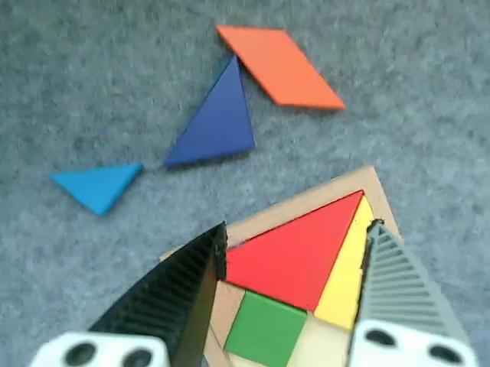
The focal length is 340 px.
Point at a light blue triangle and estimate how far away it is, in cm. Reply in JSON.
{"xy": [96, 186], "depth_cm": 18.1}
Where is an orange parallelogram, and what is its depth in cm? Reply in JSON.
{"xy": [279, 64], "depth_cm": 17.4}
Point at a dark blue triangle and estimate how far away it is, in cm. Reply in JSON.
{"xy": [215, 123], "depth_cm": 17.7}
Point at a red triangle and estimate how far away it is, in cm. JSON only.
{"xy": [298, 256], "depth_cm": 18.2}
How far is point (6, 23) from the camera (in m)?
0.180
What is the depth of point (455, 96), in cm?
18.2
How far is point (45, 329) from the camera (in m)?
0.198
